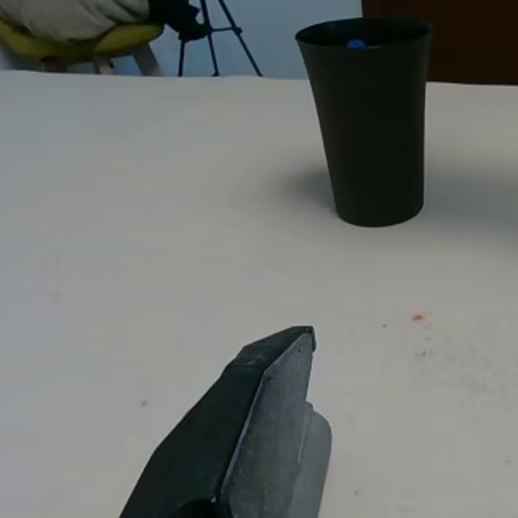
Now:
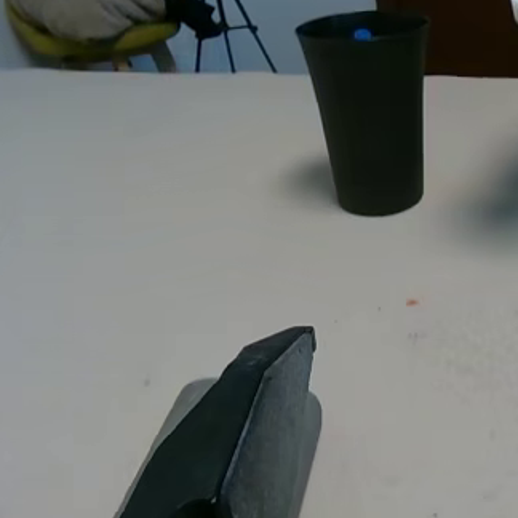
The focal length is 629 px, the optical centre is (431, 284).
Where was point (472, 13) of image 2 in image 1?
[458, 18]
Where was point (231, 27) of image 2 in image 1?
[214, 29]
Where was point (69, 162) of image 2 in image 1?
[55, 168]
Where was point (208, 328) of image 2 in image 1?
[207, 343]
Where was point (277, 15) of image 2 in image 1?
[263, 21]
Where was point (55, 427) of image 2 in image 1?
[48, 450]
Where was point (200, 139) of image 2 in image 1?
[191, 145]
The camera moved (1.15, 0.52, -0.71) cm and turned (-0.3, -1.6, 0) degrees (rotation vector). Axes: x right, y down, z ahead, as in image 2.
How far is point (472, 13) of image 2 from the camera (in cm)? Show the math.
In image 1: (458, 18)
Lens distortion: small
Without the rotation = (458, 18) rotated by (0.3, 1.6, 0) degrees = (476, 14)
Parallax in x = 476 - 472 = 4 px, too small to triangulate
Depth by eye ≈ 197.0 cm
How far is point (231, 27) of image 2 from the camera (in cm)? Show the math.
In image 1: (214, 29)
Lens distortion: small
Without the rotation = (214, 29) rotated by (0.3, 1.6, 0) degrees = (233, 28)
Parallax in x = 233 - 231 = 2 px, too small to triangulate
Depth by eye ≈ 219.9 cm
